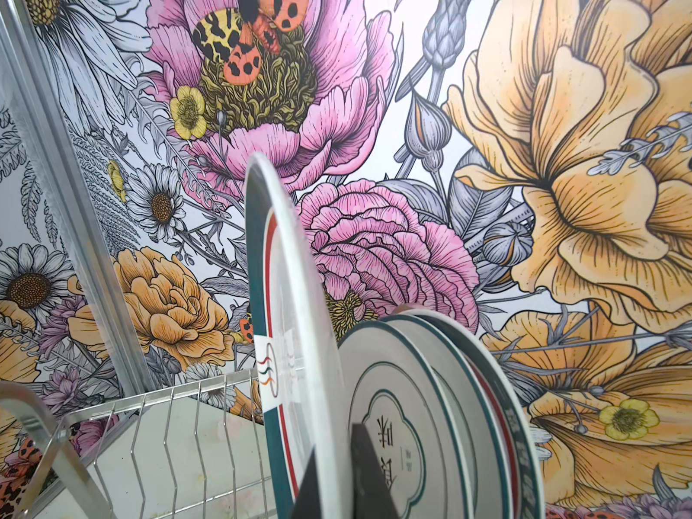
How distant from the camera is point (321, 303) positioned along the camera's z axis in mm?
86

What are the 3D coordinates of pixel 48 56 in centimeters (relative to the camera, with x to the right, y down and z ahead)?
(-42.5, -27.1, 42.5)

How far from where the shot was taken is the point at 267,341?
165 millimetres

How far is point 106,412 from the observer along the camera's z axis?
0.25 m

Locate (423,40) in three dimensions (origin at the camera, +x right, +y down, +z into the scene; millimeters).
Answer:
(75, -200, 298)

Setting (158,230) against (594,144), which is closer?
(594,144)

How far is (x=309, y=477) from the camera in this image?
67mm

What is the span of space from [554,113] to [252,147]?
1.105ft

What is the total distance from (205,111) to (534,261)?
1.458ft

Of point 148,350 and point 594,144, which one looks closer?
point 594,144

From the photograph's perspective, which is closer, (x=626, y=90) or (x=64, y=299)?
(x=626, y=90)

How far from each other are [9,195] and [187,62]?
0.34 meters

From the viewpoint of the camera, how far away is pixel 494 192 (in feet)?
1.06

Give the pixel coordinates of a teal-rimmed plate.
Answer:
[290, 314]

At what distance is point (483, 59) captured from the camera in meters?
0.29

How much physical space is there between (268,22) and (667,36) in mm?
362

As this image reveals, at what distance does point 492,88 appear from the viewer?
295 mm

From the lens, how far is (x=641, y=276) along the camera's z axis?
1.016 ft
